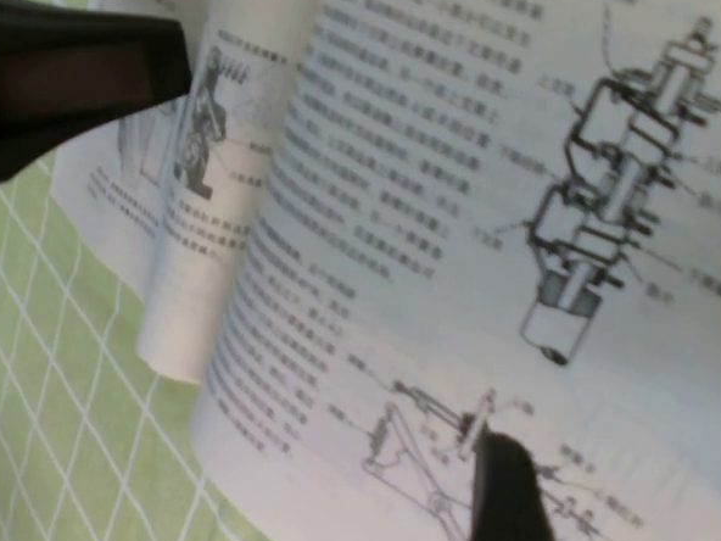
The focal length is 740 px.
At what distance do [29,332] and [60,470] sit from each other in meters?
0.08

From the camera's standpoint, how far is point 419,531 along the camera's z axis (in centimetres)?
16.6

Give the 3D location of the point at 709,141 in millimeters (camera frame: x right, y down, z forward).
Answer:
(59, -22, 127)

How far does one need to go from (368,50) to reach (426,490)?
4.07 inches

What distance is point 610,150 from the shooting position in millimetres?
137

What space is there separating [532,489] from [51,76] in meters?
0.19

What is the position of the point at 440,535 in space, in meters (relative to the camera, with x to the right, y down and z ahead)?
(0.018, 0.059, 0.162)

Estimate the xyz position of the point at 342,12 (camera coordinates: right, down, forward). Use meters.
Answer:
(-0.004, -0.064, 0.186)

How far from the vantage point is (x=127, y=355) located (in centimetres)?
32.0

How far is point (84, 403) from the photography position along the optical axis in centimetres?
34.8

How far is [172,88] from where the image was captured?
0.24m

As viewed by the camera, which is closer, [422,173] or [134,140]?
[422,173]

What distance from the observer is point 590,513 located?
14.1 centimetres

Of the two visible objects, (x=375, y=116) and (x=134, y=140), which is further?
(x=134, y=140)

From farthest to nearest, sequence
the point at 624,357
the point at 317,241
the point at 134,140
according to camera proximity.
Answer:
1. the point at 134,140
2. the point at 317,241
3. the point at 624,357

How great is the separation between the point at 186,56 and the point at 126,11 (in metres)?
0.06

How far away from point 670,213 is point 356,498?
0.319 feet

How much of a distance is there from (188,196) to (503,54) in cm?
10.9

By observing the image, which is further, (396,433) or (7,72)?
(7,72)

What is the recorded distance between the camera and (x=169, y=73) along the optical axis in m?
0.24

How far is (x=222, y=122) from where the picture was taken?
0.699ft

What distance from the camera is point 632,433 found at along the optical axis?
0.14 meters

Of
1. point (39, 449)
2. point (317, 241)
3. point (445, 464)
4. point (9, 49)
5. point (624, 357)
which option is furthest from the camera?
point (39, 449)
